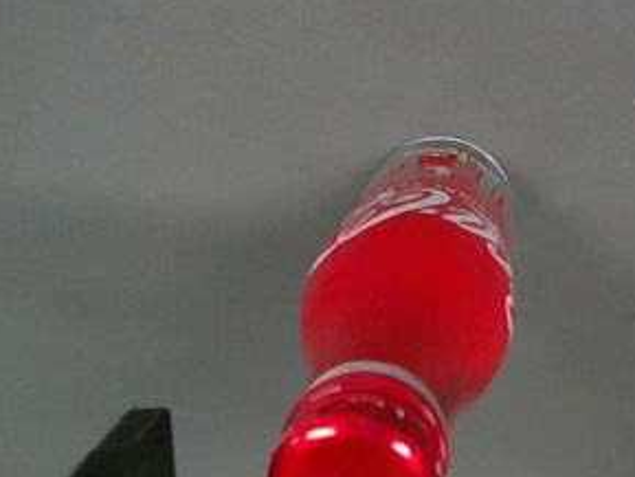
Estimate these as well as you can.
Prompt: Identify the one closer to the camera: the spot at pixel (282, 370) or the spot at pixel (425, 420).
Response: The spot at pixel (425, 420).

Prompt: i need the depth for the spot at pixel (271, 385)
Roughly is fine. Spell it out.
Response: Three hundred forty-two millimetres.

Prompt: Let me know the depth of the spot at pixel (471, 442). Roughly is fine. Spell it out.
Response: Three hundred thirty-three millimetres.

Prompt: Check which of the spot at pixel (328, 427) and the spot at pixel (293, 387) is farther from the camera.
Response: The spot at pixel (293, 387).

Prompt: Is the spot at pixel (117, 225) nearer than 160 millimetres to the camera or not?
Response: No.

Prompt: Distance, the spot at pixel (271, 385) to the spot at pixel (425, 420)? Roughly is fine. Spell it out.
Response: Two hundred twelve millimetres.

